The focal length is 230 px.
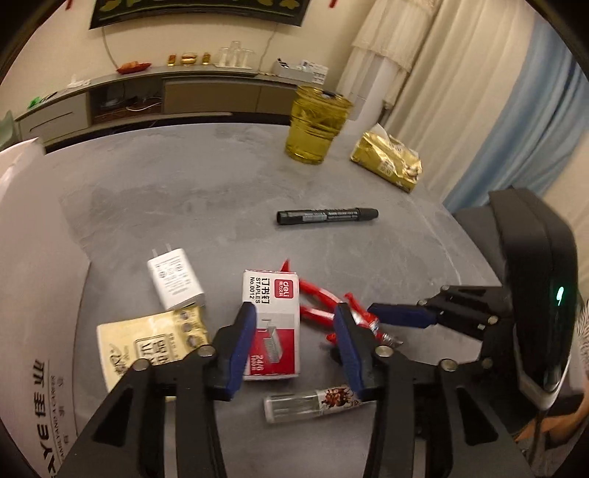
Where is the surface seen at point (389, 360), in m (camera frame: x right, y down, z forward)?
(0.035, 0.041, 0.072)

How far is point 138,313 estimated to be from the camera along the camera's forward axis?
0.13 metres

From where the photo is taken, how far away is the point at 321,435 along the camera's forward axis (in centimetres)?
11.4

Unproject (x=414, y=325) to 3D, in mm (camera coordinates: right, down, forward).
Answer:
(94, 60, 152)

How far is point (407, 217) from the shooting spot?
0.32 meters

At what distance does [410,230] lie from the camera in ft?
0.98

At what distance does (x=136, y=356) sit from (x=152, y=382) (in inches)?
2.17

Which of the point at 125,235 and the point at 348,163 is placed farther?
the point at 348,163

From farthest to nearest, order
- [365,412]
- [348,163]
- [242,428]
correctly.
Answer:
[348,163] > [365,412] > [242,428]

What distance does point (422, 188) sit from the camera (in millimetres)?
438

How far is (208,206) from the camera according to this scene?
8.67 inches

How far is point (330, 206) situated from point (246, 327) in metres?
0.21

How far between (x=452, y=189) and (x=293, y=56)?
4.951 feet

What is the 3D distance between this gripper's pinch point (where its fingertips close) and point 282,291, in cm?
1.4

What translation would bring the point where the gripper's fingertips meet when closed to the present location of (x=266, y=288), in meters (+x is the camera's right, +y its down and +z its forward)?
(-0.017, -0.011, 0.005)

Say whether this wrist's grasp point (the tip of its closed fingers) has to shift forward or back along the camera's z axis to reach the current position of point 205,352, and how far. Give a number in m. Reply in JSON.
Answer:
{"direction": "back", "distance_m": 0.056}

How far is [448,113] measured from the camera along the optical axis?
1.08 meters

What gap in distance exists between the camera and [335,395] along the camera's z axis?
12.7 centimetres

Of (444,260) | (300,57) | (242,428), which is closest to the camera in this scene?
(242,428)

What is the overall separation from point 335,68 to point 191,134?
1.77 metres

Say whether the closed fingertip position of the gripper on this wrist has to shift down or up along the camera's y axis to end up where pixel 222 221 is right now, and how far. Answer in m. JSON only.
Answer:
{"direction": "up", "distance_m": 0.061}

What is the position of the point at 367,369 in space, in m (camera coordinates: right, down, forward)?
(0.027, 0.044, 0.072)

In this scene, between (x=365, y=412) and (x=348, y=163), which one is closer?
(x=365, y=412)

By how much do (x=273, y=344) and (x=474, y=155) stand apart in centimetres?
164.2

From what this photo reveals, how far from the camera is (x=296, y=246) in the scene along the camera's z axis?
21.8 centimetres

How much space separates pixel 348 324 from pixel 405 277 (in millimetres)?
169

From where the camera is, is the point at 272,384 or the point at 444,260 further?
the point at 444,260
